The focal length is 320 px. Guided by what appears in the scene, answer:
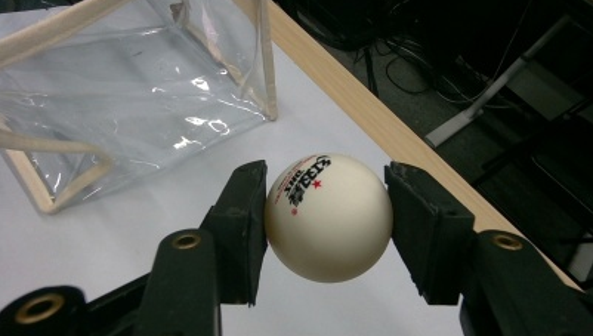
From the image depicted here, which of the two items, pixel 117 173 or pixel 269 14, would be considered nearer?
pixel 117 173

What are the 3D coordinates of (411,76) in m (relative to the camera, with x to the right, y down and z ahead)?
(0.605, -0.481, 1.674)

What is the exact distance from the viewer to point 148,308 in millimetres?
52

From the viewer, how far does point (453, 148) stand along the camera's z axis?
1.439 meters

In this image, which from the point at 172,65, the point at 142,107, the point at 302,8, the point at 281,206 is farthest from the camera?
the point at 302,8

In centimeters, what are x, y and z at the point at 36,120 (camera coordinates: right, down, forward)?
(-25.4, -4.6, 31.5)

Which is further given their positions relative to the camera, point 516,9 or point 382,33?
point 382,33

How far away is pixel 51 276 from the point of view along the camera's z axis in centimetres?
24.7

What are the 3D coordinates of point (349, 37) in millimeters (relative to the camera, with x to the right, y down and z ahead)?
(272, -664, 1633)

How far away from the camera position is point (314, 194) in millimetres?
87

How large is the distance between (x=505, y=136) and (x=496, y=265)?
1.833 meters

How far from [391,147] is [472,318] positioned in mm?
400

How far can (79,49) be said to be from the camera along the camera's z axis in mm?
378

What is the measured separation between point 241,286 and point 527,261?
6.1 centimetres

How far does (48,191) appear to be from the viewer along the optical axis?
0.898ft

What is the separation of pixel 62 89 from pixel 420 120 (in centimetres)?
143.3

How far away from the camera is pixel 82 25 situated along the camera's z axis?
0.523 ft

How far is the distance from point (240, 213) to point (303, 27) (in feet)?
5.734

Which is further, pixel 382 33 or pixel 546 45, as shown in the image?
pixel 382 33

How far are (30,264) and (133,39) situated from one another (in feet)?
0.944

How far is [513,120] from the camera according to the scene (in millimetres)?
1680

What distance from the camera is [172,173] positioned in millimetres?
321

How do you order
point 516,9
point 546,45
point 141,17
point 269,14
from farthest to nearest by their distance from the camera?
point 516,9 → point 546,45 → point 269,14 → point 141,17
